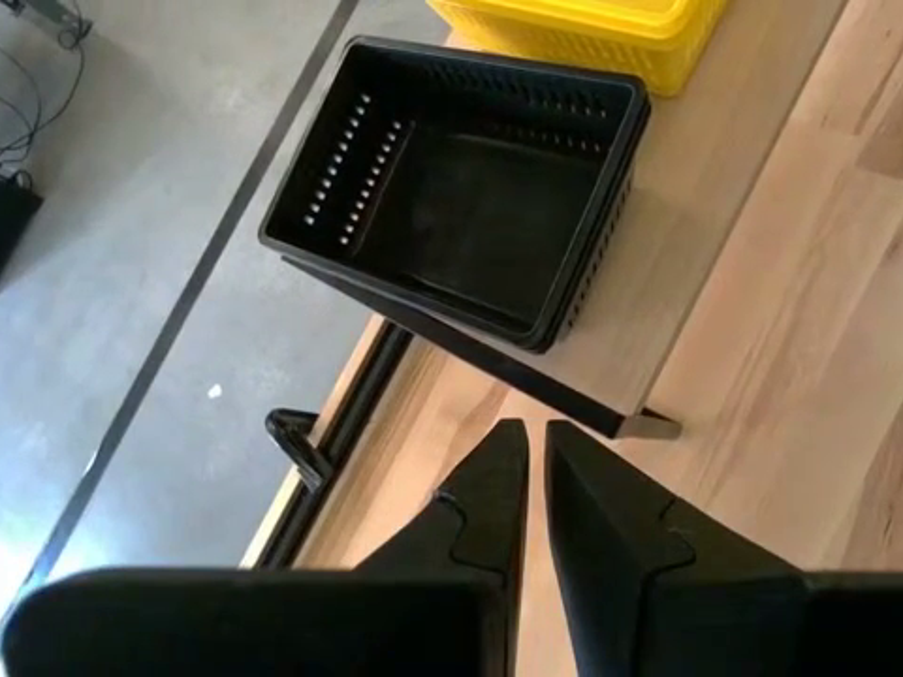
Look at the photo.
Should the TCP slide left or right to align with the black basket near (x=469, y=188)? -> Left
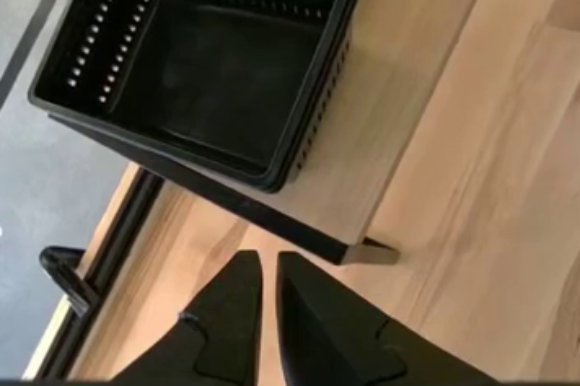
Should the TCP slide left or right to align with the black basket near (x=199, y=51)? -> Left
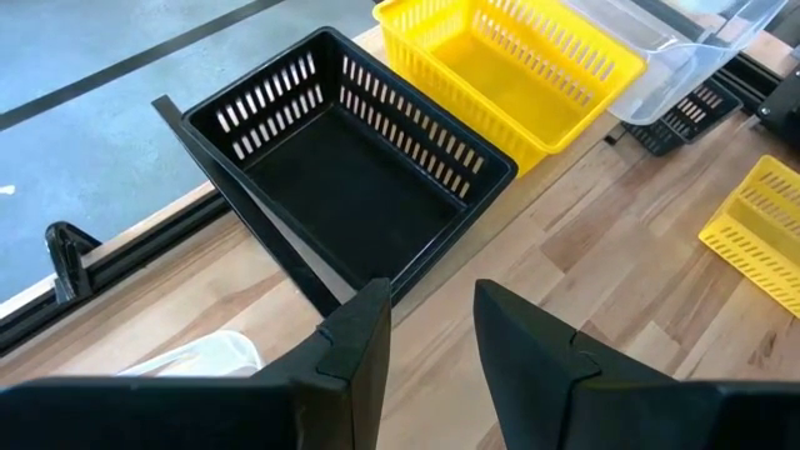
Should the TCP slide left or right to align with the black basket near (x=338, y=163)? -> Left
